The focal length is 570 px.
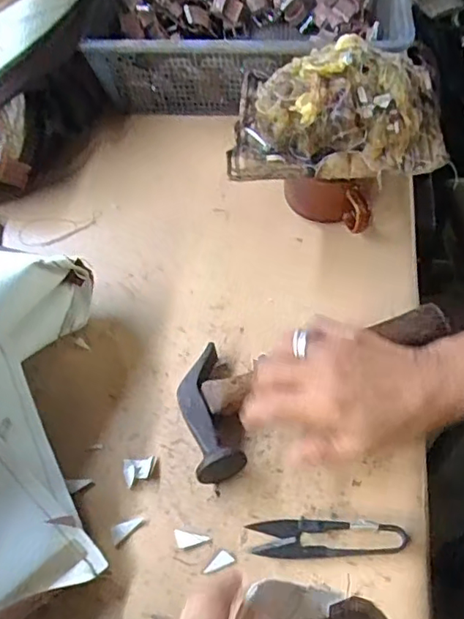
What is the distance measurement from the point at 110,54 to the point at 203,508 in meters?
0.407

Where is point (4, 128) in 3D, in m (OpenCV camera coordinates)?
(-0.192, -0.152, 0.502)

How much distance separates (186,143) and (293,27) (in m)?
0.207

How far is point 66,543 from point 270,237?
28.4 centimetres

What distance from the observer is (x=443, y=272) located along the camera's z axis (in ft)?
4.137

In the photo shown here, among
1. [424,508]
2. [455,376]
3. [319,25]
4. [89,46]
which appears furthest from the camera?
[319,25]

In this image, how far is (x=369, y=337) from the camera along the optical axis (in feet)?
1.147

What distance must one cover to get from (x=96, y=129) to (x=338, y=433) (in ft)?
1.264

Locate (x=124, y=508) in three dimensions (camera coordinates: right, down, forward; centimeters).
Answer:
(-7.1, 13.2, 37.3)

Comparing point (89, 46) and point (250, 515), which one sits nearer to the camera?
point (250, 515)

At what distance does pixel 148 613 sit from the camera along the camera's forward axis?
0.337 m

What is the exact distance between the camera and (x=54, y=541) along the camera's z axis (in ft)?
1.106

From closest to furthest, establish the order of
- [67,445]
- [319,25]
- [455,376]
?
[455,376] → [67,445] → [319,25]

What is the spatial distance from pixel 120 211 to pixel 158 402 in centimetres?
19.4

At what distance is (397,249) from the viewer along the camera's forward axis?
0.473 m

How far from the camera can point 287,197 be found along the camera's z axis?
0.500 meters

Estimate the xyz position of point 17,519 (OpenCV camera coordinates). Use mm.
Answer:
(-126, 124, 338)

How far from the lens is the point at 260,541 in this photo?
13.89 inches

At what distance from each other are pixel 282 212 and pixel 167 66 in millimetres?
175

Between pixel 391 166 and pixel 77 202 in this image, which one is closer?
pixel 391 166

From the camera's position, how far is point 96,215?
51.9 cm

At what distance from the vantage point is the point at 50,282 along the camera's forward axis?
40.5 centimetres

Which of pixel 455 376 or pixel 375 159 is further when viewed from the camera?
pixel 375 159
